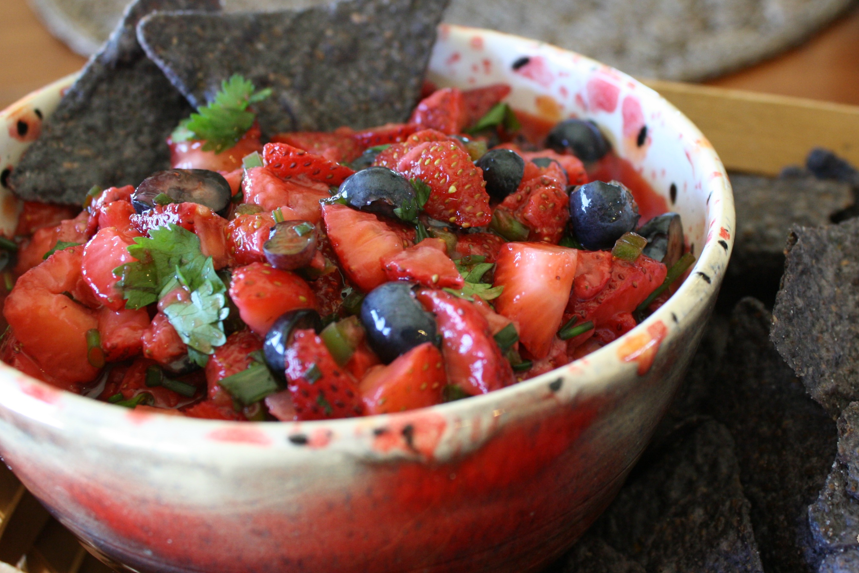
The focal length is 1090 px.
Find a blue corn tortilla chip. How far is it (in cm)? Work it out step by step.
Position in the image: (309, 56)
Opposite edges: (154, 60), (431, 52)
Span in the image = √((431 - 154)² + (60 - 52)²) = 277 px
True span ≈ 6.6 cm
Distance from the camera = focal length · true span / span in the image = 1090 · 6.6 / 277 = 26.0 cm
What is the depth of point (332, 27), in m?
0.27
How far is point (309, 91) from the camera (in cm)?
25.8
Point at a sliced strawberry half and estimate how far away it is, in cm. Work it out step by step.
Position in the image: (535, 290)
Opposite edges: (535, 242), (535, 357)
Span in the image = 357 - 242 = 115 px
True span ≈ 2.0 cm
Distance from the camera = focal length · true span / span in the image = 1090 · 2.0 / 115 = 19.0 cm
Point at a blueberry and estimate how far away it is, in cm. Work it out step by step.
Position in the image: (184, 189)
Opposite edges: (133, 192), (228, 188)
Span in the image = √((228 - 133)² + (192 - 188)²) = 95 px
True span ≈ 1.8 cm
Distance from the camera = focal length · true span / span in the image = 1090 · 1.8 / 95 = 20.7 cm
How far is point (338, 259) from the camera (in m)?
0.20
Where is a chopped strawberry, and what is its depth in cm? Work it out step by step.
Position in the image: (55, 317)
Opposite edges: (44, 261), (67, 380)
Span in the image = √((67 - 44)² + (380 - 261)²) = 121 px
True span ≈ 2.2 cm
Distance from the camera = focal length · true span / span in the image = 1090 · 2.2 / 121 = 19.8 cm
